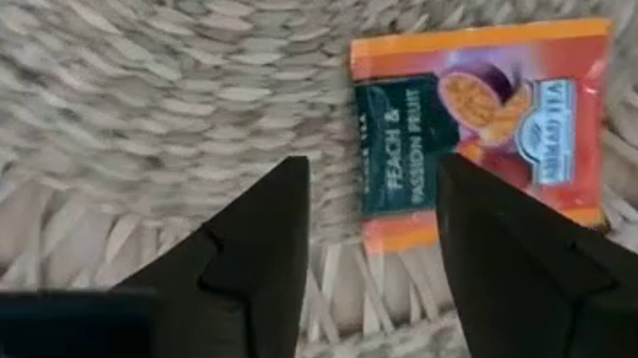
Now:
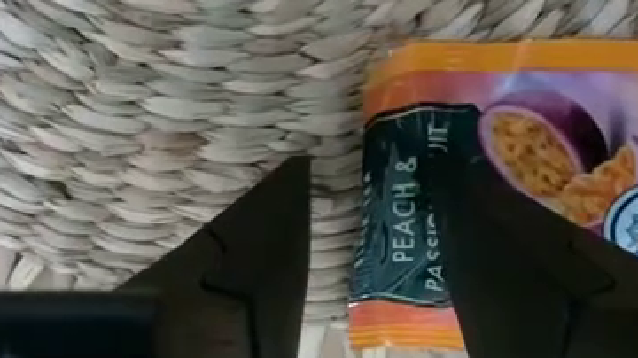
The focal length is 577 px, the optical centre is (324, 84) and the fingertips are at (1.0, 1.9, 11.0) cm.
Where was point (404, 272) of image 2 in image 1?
[396, 195]
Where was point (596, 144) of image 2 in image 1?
[507, 89]
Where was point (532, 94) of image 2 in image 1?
[467, 63]
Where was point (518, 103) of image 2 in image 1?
[460, 70]
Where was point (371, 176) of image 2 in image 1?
[367, 127]
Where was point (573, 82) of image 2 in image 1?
[489, 53]
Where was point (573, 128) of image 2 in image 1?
[493, 81]
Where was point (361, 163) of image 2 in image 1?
[360, 119]
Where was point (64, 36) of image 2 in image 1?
[162, 51]
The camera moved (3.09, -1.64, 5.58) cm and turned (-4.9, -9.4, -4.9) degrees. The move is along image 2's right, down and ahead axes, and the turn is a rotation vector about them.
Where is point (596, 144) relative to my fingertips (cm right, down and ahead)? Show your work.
In image 1: (507, 89)
Lens distortion: small
Corrected for the turn = (507, 89) rotated by (4.9, 9.4, 4.9) degrees = (619, 59)
Disparity in y = 59 - 144 = -85 px
Pixels from centre = 59 - 84 = -25 px
Depth = (focal length * move down - pixels from centre * move ahead) / disparity = (577 * (-1.64) - (-25) * 5.58) / (-85) = (-946.28 - (-139.5)) / (-85) = -806.78 / (-85) = 9.5 cm
Right of the camera = (x - centre x) * depth / focal length = (596 - 324) * 9.5 / 577 = 4.5 cm
Down from the camera = (y - centre y) * depth / focal length = (144 - 84) * 9.5 / 577 = 1.0 cm
Offset = (right, down, depth) - fingertips = (4.5, 1.0, 9.5) - (1.0, 1.9, 11.0) = (3.5, -0.9, -1.5) cm
Between the fingers? maybe
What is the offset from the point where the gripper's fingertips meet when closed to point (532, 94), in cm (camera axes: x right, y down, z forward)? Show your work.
In image 1: (467, 63)
Lens distortion: small
Corrected for the turn = (467, 63) rotated by (4.9, 9.4, 4.9) degrees = (577, 28)
Disparity in y = 28 - 94 = -66 px
Pixels from centre = 28 - 84 = -56 px
Depth = (focal length * move down - pixels from centre * move ahead) / disparity = (577 * (-1.64) - (-56) * 5.58) / (-66) = (-946.28 - (-312.48)) / (-66) = -633.8 / (-66) = 9.6 cm
Right of the camera = (x - centre x) * depth / focal length = (532 - 324) * 9.6 / 577 = 3.5 cm
Down from the camera = (y - centre y) * depth / focal length = (94 - 84) * 9.6 / 577 = 0.2 cm
Offset = (right, down, depth) - fingertips = (3.5, 0.2, 9.6) - (1.0, 1.9, 11.0) = (2.5, -1.7, -1.4) cm
Between the fingers? no
